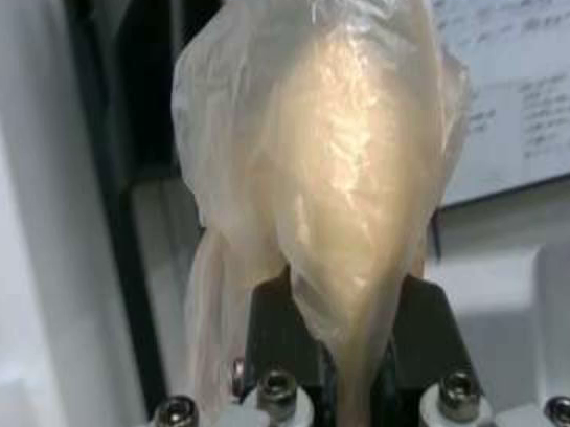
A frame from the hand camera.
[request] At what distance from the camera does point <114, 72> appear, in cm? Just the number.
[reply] 84.5
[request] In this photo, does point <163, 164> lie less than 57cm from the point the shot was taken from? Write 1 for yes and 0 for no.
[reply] 0
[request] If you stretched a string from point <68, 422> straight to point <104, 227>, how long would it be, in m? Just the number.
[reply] 0.292
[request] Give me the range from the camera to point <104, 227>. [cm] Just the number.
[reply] 97.8
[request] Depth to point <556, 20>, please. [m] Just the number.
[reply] 2.230
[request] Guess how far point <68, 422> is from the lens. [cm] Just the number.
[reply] 79.6
